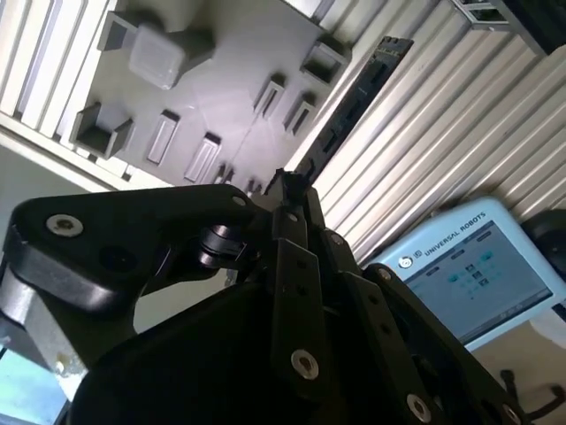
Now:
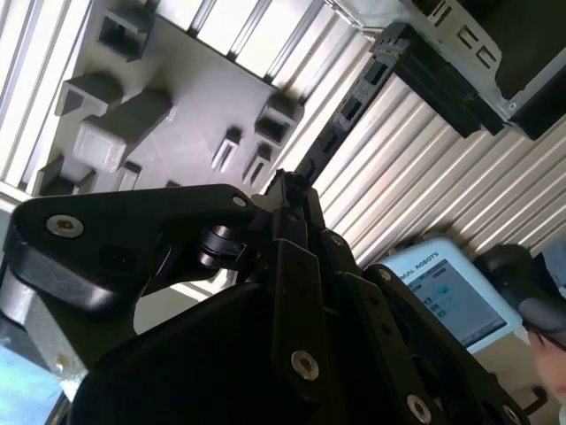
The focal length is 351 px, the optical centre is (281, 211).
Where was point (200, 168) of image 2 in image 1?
[240, 118]
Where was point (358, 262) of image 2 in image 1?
[398, 226]
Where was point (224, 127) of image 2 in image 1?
[267, 73]
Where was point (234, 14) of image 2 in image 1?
out of view
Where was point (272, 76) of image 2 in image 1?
[321, 16]
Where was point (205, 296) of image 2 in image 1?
hidden
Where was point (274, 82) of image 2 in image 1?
[322, 23]
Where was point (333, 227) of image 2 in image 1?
[374, 187]
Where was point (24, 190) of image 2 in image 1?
[58, 141]
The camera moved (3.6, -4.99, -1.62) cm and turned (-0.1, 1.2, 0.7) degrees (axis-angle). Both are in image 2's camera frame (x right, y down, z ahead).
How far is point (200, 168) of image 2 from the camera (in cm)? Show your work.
In image 1: (240, 118)
Lens distortion: small
Corrected for the turn = (240, 118) rotated by (0.1, -1.2, -0.7) degrees = (231, 118)
Shift in y = 118 − 168 = -50 px
Pixels from centre = 118 − 211 = -93 px
Depth = (focal length × move down − pixels from centre × move ahead) / shift = (351 × (-4.99) − (-93) × (-1.62)) / (-50) = (-1751.49 − 150.66) / (-50) = -1902.15 / (-50) = 38.0 cm
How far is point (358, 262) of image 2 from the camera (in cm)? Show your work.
In image 1: (398, 226)
Lens distortion: small
Corrected for the turn = (398, 226) rotated by (0.1, -1.2, -0.7) degrees = (390, 224)
Shift in y = 224 − 262 = -38 px
Pixels from centre = 224 − 211 = 13 px
Depth = (focal length × move down − pixels from centre × move ahead) / shift = (351 × (-4.99) − 13 × (-1.62)) / (-38) = (-1751.49 − (-21.06)) / (-38) = -1730.43 / (-38) = 45.5 cm
